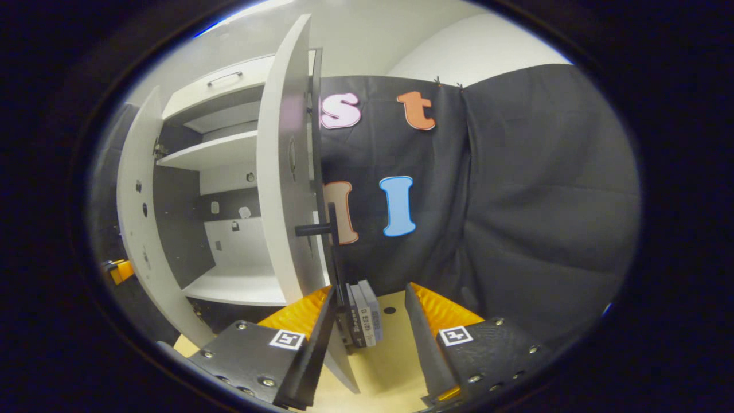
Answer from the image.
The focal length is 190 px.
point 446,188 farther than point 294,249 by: 656 mm
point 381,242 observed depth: 736 mm
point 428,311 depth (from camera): 98 mm
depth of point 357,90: 691 mm
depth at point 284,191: 103 mm
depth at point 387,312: 609 mm
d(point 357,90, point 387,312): 1095 mm
